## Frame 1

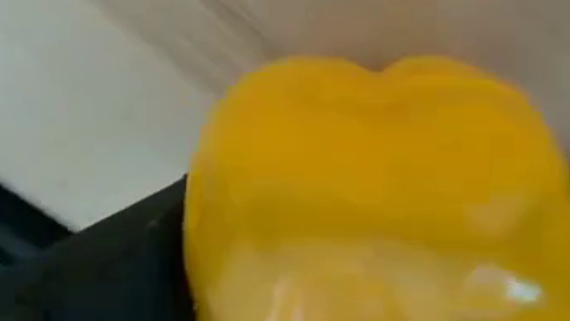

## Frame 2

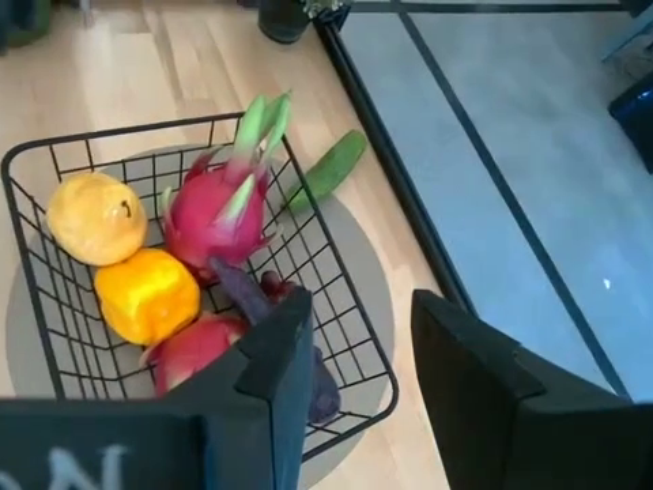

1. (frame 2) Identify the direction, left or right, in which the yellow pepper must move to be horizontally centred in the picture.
right
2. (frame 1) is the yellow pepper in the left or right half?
right
